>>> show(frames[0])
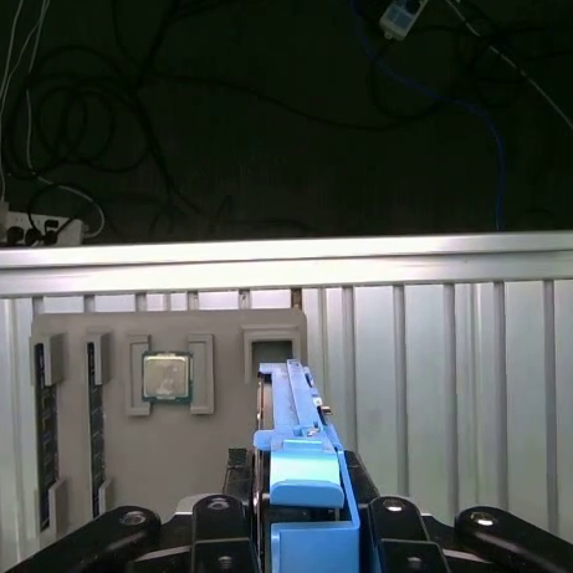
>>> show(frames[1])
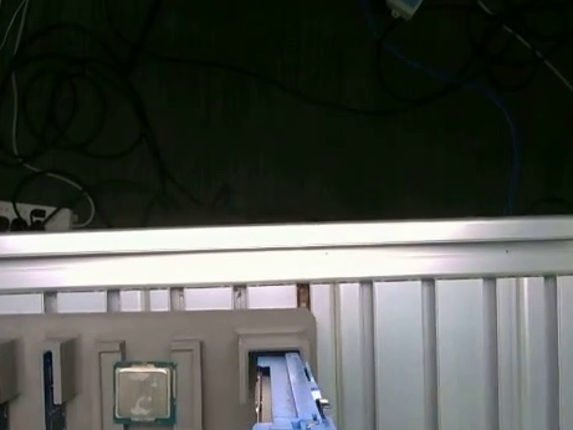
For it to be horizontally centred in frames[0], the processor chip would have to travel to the right.
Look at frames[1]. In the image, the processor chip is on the left.
